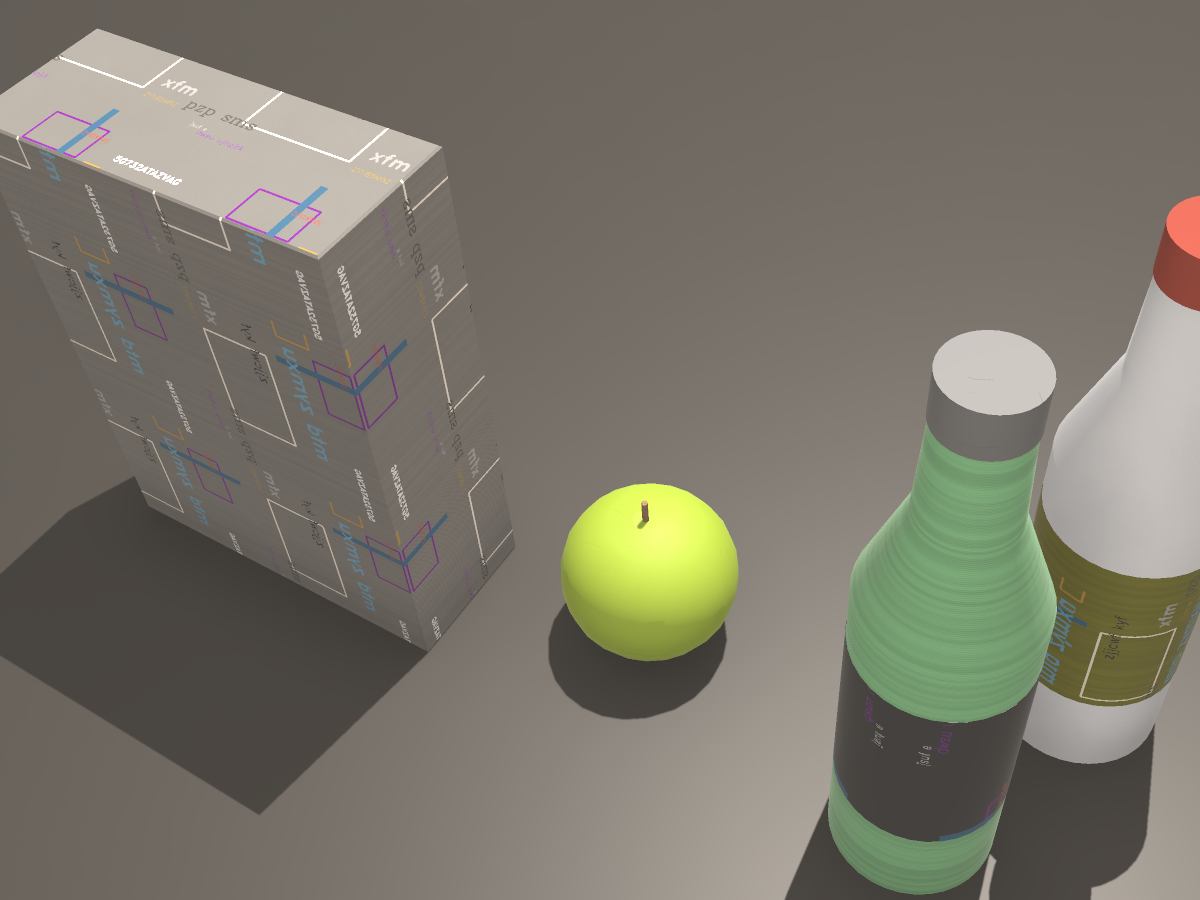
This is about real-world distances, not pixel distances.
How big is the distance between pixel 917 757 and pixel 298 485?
25.3cm

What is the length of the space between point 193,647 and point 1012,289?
1.387ft

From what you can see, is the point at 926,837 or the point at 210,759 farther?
the point at 210,759

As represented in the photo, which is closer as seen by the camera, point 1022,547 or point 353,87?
point 1022,547

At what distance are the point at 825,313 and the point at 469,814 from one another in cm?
31.0

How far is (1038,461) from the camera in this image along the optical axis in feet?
2.098

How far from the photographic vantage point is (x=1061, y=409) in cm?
65.9

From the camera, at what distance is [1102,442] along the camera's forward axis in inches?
17.22

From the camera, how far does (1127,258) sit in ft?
2.375

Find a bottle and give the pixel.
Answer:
[947, 629]

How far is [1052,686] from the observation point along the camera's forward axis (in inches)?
20.23

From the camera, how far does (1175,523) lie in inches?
17.14

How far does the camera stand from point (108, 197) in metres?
0.483

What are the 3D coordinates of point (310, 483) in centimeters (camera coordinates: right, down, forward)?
(-11.0, 1.3, 54.6)

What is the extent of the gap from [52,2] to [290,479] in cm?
57.4

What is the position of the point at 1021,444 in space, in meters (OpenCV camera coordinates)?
(0.105, -0.001, 0.358)

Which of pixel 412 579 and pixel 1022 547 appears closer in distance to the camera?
pixel 1022 547

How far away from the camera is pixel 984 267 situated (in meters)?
0.727
